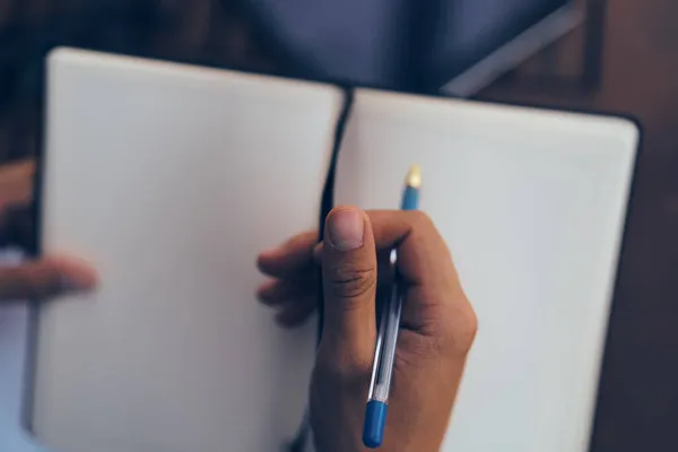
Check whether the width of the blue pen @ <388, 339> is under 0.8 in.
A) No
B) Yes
B)
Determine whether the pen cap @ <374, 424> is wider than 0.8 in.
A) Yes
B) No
B)
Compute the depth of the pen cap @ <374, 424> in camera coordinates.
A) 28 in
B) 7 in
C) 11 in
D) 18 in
D)
